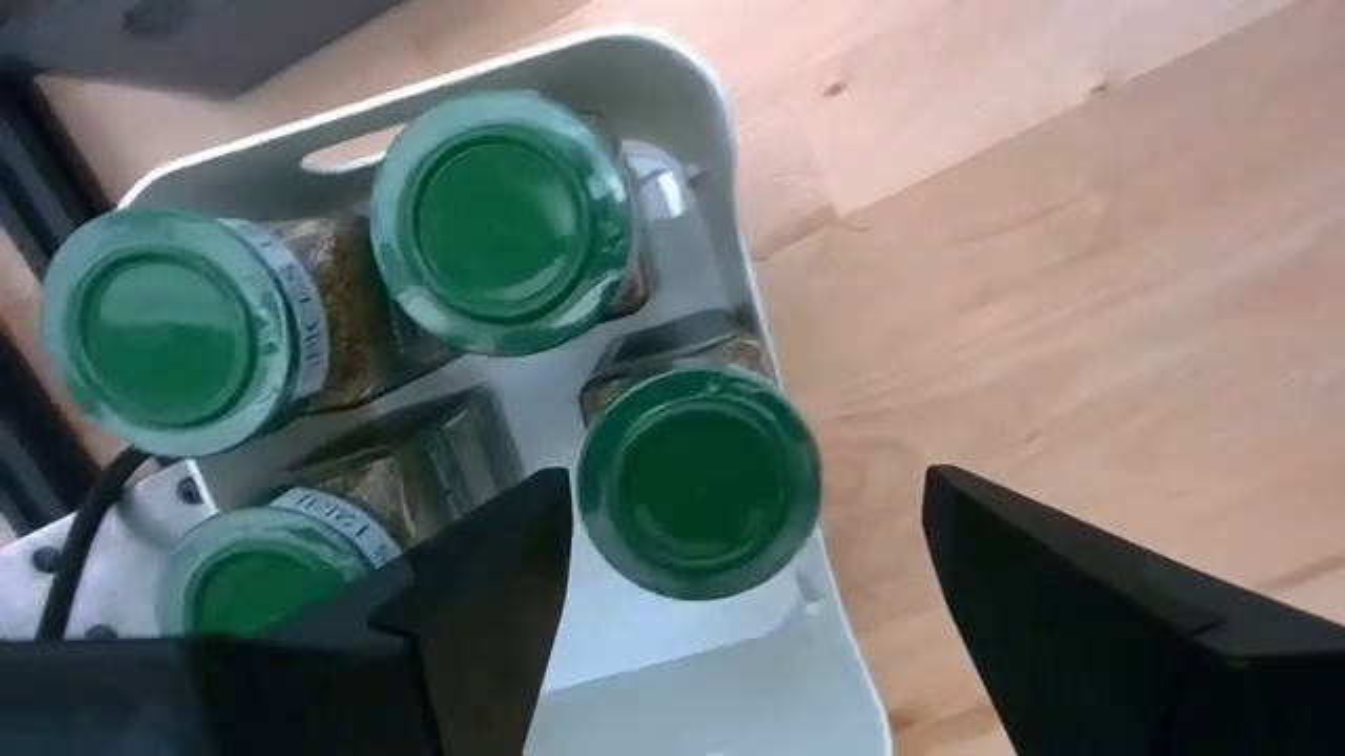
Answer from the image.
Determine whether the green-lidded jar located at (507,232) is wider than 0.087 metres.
no
